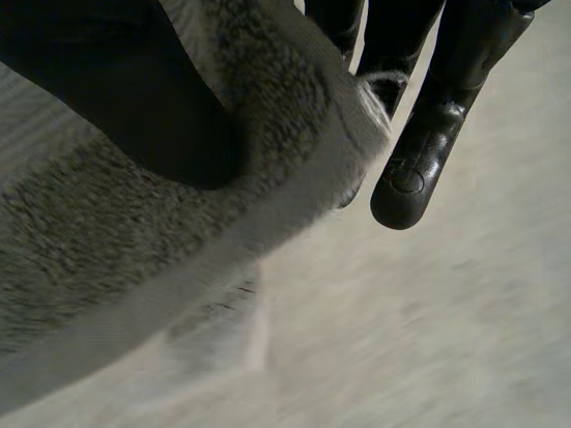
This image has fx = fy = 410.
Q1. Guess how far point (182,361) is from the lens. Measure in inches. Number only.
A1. 20.4

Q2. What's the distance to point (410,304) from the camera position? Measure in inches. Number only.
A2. 25.3

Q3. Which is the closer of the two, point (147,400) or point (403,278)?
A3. point (147,400)

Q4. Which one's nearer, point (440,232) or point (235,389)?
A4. point (235,389)

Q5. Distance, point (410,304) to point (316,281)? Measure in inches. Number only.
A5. 6.4

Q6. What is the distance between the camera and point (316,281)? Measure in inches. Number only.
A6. 23.6

